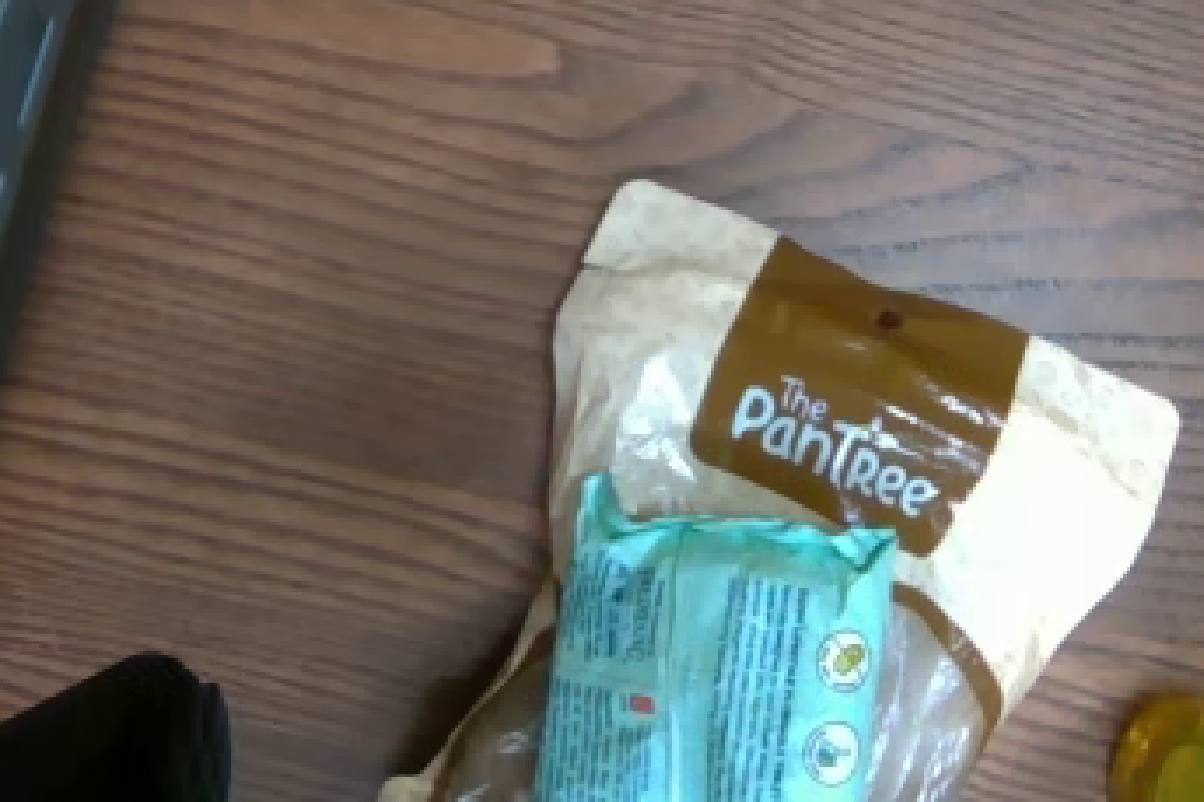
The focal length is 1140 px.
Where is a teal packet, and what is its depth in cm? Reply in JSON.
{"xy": [705, 751], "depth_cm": 24.1}
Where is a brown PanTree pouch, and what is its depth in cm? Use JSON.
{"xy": [785, 390], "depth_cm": 27.0}
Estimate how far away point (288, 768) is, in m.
0.292
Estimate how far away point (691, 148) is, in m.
0.309
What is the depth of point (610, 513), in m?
0.256
